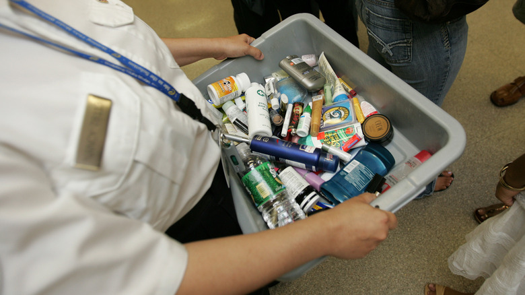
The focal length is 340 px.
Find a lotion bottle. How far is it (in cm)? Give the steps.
Pixel: (358, 173)
Opposite edges: (327, 197), (388, 150)
Size in pixels = √((388 - 327)² + (197 - 150)²) = 77 px
Real size ≈ 13.4 cm
Depth = focal length × real size / size in pixels = 340 × 13.4 / 77 = 59.2 cm
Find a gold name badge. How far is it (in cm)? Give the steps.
Pixel: (93, 133)
Opposite edges: (87, 169), (99, 97)
Size in pixels = √((99 - 87)² + (169 - 97)²) = 73 px
Real size ≈ 7.5 cm
Depth = focal length × real size / size in pixels = 340 × 7.5 / 73 = 34.9 cm
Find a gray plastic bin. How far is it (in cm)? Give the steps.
Pixel: (367, 84)
Opposite edges: (227, 60), (449, 163)
Size in pixels = √((449 - 227)² + (163 - 60)²) = 245 px
Real size ≈ 44.5 cm
Depth = focal length × real size / size in pixels = 340 × 44.5 / 245 = 61.8 cm
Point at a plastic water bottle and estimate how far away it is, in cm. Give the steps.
Pixel: (268, 190)
Opposite edges: (238, 144), (289, 223)
Size in pixels = √((289 - 238)² + (223 - 144)²) = 94 px
Real size ≈ 16.2 cm
Depth = focal length × real size / size in pixels = 340 × 16.2 / 94 = 58.6 cm
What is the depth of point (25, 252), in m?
0.302
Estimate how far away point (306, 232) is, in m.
0.423
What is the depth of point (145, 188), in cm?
37.7
